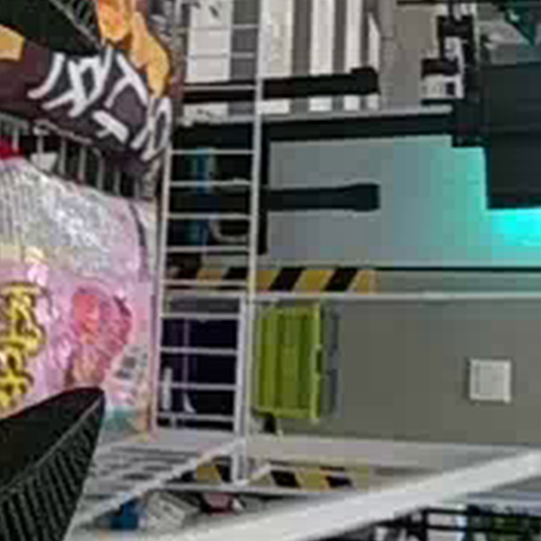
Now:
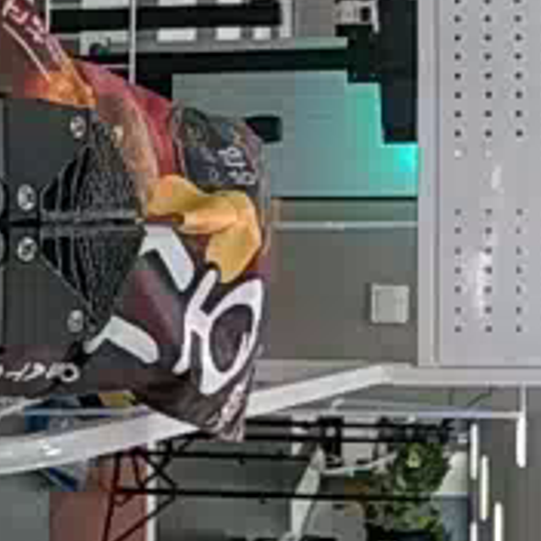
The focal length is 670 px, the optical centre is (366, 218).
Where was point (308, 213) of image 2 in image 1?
[406, 284]
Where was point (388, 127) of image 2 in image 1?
[492, 193]
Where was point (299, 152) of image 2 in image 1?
[397, 220]
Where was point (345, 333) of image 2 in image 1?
[443, 411]
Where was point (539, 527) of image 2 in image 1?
out of view
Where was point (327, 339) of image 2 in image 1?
[423, 417]
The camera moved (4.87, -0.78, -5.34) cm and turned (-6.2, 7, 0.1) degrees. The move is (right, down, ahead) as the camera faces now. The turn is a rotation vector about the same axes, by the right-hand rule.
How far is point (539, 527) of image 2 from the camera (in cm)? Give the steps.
Same point in image 1: out of view, so can't triangulate
Depth by eye: about 323.1 cm
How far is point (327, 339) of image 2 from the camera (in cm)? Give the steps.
Same point in image 1: (423, 417)
Lens distortion: small
With the camera's turn undone = (423, 417) rotated by (6.2, -7, -0.1) degrees = (341, 340)
Shift in x = 341 - 327 = 14 px
Pixels from centre = 341 - 366 = -25 px
Depth = (focal length * move right - pixels from centre * move ahead) / shift = (670 * 4.87 - (-25) * (-5.34)) / 14 = (3262.9 - 133.5) / 14 = 3129.4 / 14 = 223.5 cm
